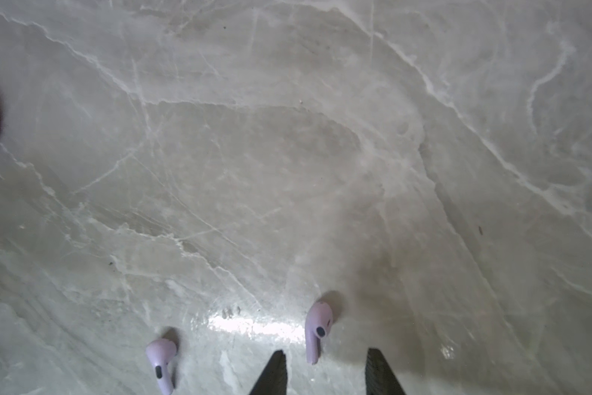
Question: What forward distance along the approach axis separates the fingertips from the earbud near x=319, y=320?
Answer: 3.2 cm

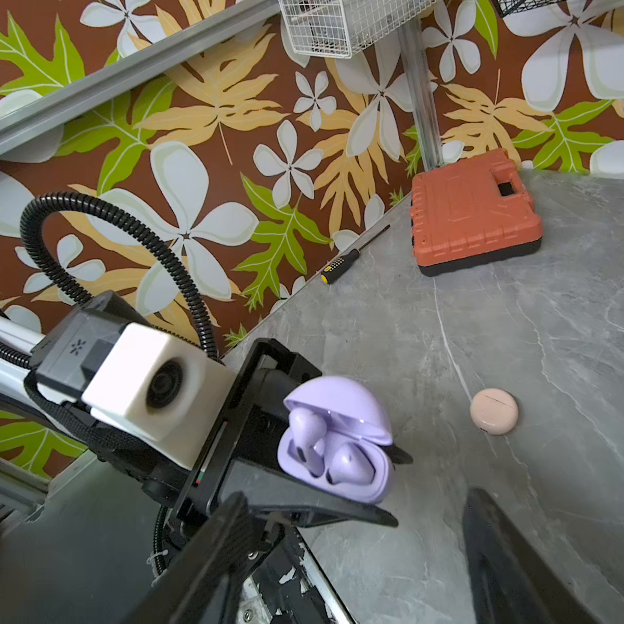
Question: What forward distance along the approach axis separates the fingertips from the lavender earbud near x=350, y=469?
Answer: 3.0 cm

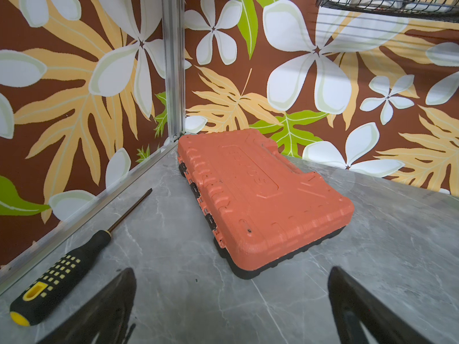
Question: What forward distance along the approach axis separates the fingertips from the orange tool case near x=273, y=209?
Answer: 13.3 cm

